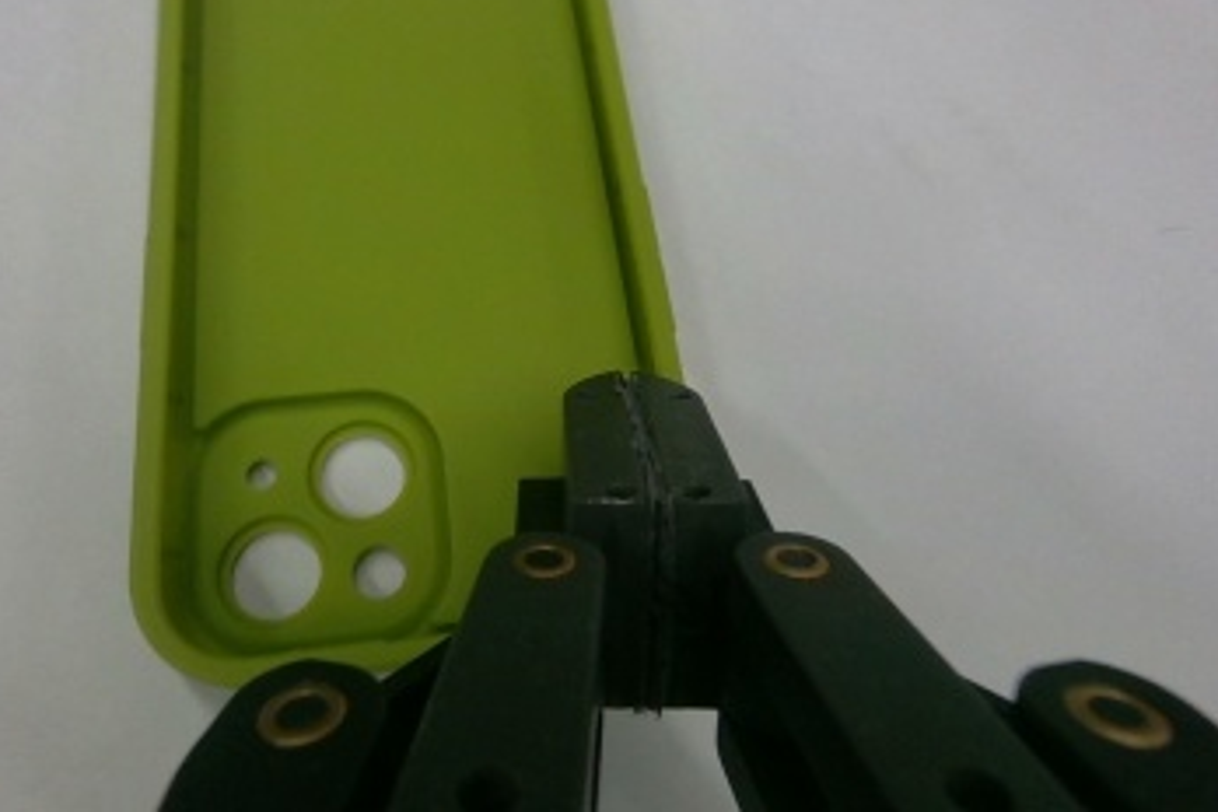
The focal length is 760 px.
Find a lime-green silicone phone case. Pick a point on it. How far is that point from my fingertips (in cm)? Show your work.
Where the fingertips would meet: at (621, 449), depth ≈ 11.2 cm
Lime-green silicone phone case: at (407, 267), depth ≈ 12.7 cm
Ahead = object depth − fingertip depth = 12.7 − 11.2 = 1.5 cm
Right of the fingertips ≈ -3.4 cm
Down from the fingertips ≈ -2.9 cm
Total distance = √(ahead² + right² + down²) = √(1.5² + (-3.4)² + (-2.9)²) = 4.7 cm
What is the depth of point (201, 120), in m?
0.131
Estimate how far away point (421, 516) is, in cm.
11.0
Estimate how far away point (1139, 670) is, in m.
0.119
